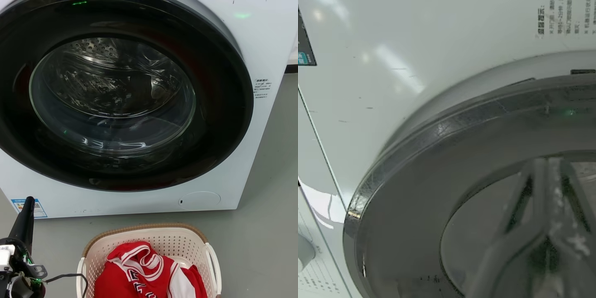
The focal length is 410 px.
Question: Which of the two, the surface at (341, 246) or the surface at (482, 178), is further from the camera?
Answer: surface at (341, 246)

Question: From the camera's point of view, is the surface at (344, 126) more than 70 centimeters away? Return a boolean.
Answer: false

Question: Find the distance between the surface at (564, 64) and the camera. Answer in cm. Leave out the unit.
Answer: 32.5

Question: camera to the surface at (354, 174) distance pls
Answer in cm. Leave out the unit.
Answer: 42.5

Question: I'm trying to figure out if the surface at (495, 36) or the surface at (349, 144) is closer to the camera. Which?
Answer: surface at (495, 36)

